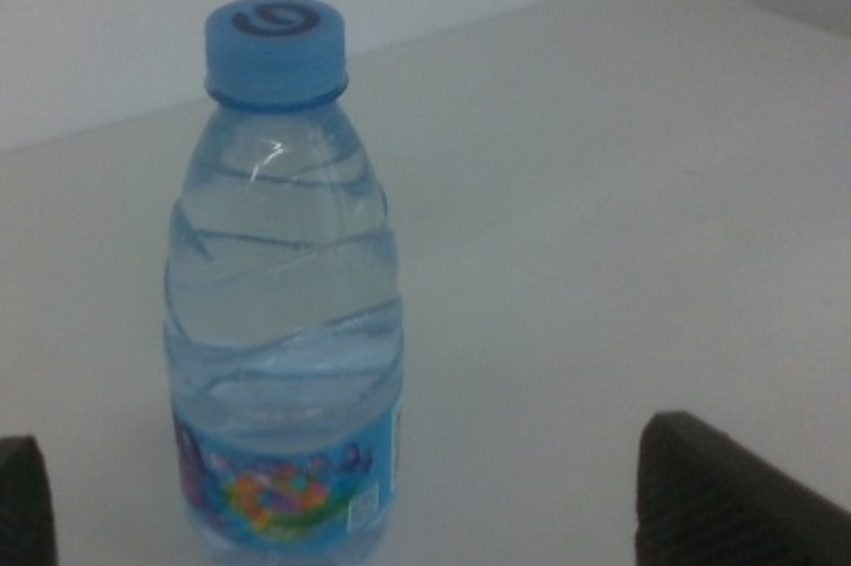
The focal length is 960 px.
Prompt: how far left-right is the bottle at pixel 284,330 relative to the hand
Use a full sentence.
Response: To be in line with the bottle at pixel 284,330, the fingertips should slide 1.2 centimeters to the left.

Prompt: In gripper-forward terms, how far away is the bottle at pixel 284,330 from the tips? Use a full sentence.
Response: Only counting the approach direction, the bottle at pixel 284,330 is forward of the fingertip plane by 10.7 centimeters.

